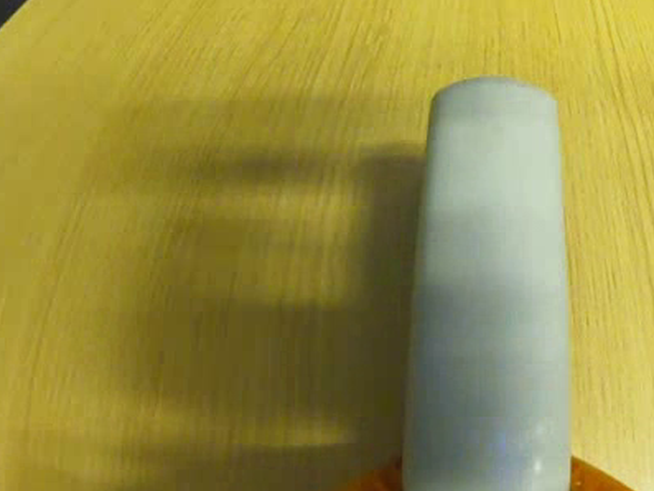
Question: In this picture, how far from the camera is point (346, 335)? Roughly is fine. Write numbers in words.
Answer: one hundred seventy-three millimetres

Question: Check the photo: how much farther is point (340, 58) than point (300, 182)? Roughly is fine. Write numbers in words.
Answer: thirty-three millimetres

Question: Tell me the distance between the camera and point (592, 450). Roughly is fine. Write numbers in words.
Answer: one hundred thirty-eight millimetres

Question: depth of point (93, 117)
Roughly is fine. Write numbers in words.
Answer: two hundred fifty-five millimetres

Question: If I'm looking through this camera, how far away is point (221, 485)? Roughly is fine. Write numbers in words.
Answer: one hundred fifty-six millimetres

Question: Along the viewing direction, how far away is point (448, 297)? Roughly is fine. Write numbers in words.
Answer: one hundred sixteen millimetres

Question: what is distance between point (93, 117) and point (346, 335)
Roughly is fine. Write numbers in words.
Answer: one hundred ninety millimetres

